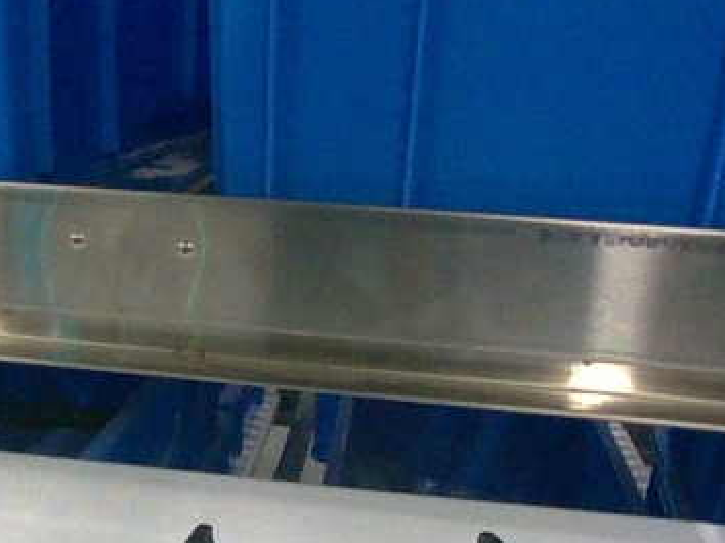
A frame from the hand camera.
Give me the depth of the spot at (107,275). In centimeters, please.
approx. 40.7 centimeters
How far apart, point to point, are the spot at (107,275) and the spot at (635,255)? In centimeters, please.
approx. 25.4 centimeters
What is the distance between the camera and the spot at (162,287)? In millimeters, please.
approx. 407 millimeters
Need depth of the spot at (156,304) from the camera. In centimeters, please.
approx. 41.0 centimeters
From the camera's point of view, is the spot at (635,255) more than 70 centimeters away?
nope
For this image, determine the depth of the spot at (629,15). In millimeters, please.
approx. 373 millimeters
